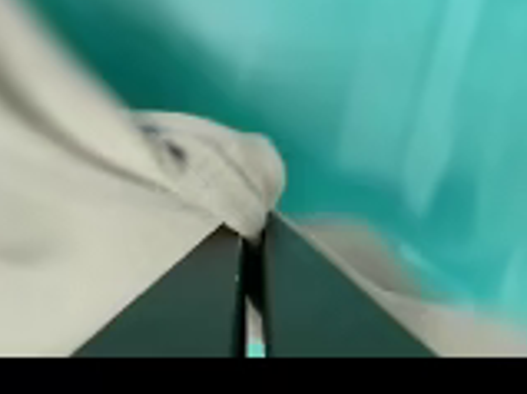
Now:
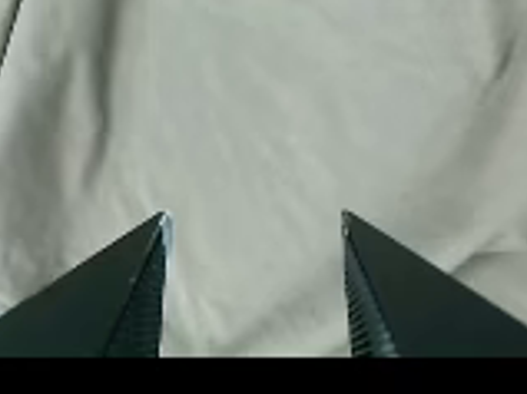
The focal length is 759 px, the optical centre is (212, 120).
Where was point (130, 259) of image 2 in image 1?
on the gripper
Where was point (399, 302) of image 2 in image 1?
on the gripper
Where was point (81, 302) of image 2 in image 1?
on the gripper
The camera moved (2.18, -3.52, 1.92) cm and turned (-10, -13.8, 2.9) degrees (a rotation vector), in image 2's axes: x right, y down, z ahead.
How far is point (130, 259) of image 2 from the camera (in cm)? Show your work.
Same point in image 1: it moves with the camera, so can't triangulate
Depth ≈ 14.0 cm
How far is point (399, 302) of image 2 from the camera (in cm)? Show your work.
Same point in image 1: it moves with the camera, so can't triangulate
Depth ≈ 12.2 cm
